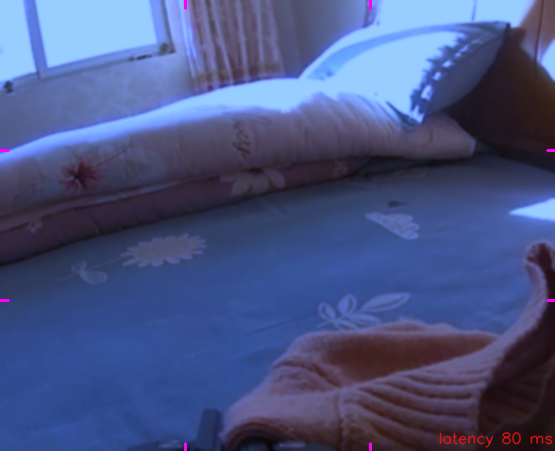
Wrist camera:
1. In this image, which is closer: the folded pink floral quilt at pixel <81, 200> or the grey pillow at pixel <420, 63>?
The folded pink floral quilt
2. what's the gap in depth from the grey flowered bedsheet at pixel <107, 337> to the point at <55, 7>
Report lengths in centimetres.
165.8 cm
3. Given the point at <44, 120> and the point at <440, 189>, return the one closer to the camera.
The point at <440, 189>
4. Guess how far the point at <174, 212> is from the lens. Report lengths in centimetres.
99.0 cm
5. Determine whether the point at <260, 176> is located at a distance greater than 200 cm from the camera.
No
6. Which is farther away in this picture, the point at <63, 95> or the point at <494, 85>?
The point at <63, 95>
